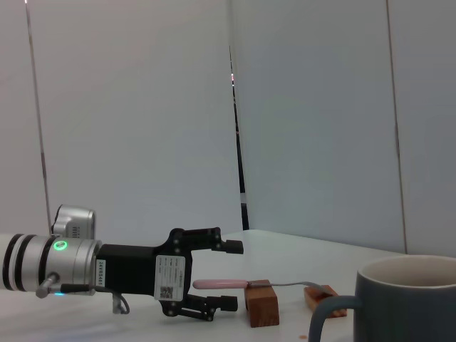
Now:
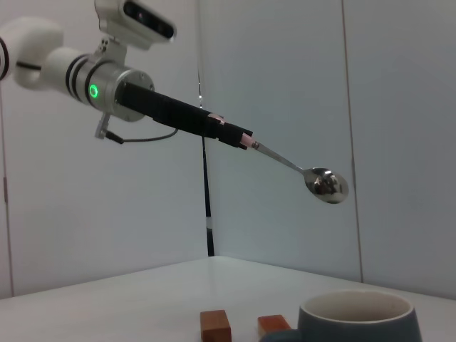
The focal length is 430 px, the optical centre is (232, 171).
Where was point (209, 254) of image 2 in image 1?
[244, 228]
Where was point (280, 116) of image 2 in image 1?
[317, 84]
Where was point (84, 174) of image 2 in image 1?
[119, 149]
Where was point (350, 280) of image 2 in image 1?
[393, 251]
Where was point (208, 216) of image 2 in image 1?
[242, 192]
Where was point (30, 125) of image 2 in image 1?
[66, 101]
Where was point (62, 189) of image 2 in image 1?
[99, 165]
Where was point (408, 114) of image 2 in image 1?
out of view
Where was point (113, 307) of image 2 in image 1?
hidden
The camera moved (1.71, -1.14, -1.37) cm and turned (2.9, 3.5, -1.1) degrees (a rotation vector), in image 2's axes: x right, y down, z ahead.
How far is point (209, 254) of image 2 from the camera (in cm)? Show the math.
Same point in image 1: (244, 228)
Lens distortion: small
With the camera's turn undone = (244, 228) rotated by (-2.9, -3.5, 1.1) degrees = (216, 250)
Shift in x = 216 - 209 = 7 px, too small to triangulate
Depth by eye: about 100.5 cm
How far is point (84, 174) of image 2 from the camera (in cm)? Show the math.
Same point in image 1: (119, 149)
Lens distortion: small
With the camera's turn undone = (119, 149) rotated by (-2.9, -3.5, 1.1) degrees = (91, 168)
Shift in x = 91 - 84 = 7 px, too small to triangulate
Depth by eye: about 84.9 cm
